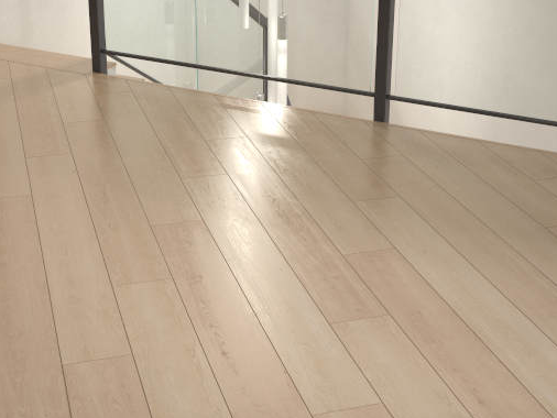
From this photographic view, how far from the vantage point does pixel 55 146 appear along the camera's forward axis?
3.93m

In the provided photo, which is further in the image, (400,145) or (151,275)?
(400,145)

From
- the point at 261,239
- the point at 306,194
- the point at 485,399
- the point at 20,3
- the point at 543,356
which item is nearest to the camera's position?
the point at 485,399

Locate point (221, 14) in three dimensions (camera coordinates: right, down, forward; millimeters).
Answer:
(-261, -894, 4442)

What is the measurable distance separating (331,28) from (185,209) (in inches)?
50.0

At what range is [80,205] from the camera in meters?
3.41

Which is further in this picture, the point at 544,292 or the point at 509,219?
the point at 509,219

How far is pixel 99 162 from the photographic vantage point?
3.77m

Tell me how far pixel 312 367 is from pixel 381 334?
25cm

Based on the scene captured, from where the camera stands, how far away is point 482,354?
101 inches

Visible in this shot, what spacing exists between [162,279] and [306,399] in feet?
2.36

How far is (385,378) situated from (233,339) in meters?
0.42

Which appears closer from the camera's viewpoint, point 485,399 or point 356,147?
point 485,399

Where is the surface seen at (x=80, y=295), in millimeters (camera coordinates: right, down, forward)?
(-569, 247, 2831)

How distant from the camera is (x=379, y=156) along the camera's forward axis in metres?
3.85

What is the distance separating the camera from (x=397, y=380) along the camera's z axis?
2.46m

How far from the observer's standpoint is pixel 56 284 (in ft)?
9.48

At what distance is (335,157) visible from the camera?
3.84m

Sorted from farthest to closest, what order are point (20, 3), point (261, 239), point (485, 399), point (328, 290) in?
point (20, 3), point (261, 239), point (328, 290), point (485, 399)

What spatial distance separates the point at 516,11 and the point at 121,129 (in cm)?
169

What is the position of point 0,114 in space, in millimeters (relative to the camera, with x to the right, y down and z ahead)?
(-1226, -415, 4277)

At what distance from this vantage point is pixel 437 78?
4.06 m

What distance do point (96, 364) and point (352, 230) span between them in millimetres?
1068
